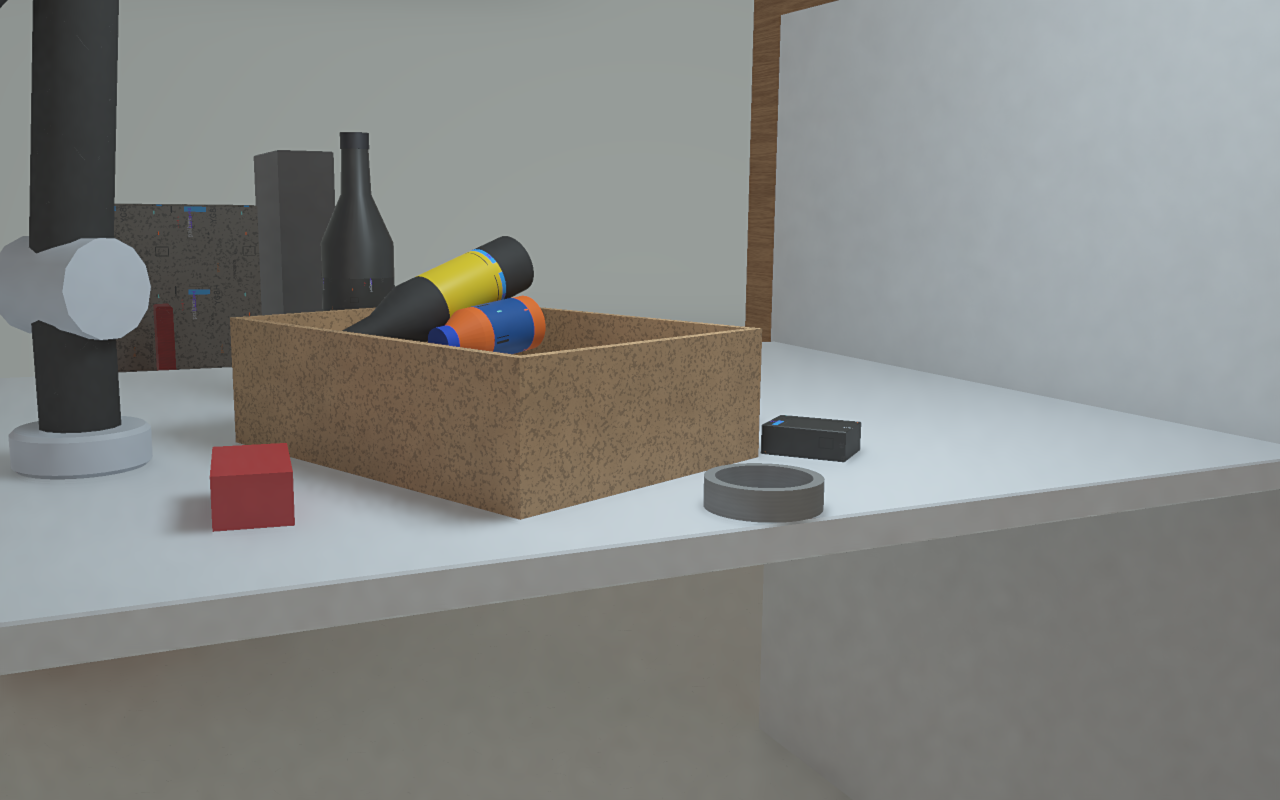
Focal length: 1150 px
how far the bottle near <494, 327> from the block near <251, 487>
About 13 inches apart.
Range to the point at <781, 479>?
The point at <781, 479> sits about 36 inches away.
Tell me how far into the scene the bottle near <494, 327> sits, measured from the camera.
I'd say 42 inches.
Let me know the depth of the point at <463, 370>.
About 34 inches from the camera.
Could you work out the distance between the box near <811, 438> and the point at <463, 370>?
Close to 14 inches.
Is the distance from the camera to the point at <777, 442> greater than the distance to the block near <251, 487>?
Yes.
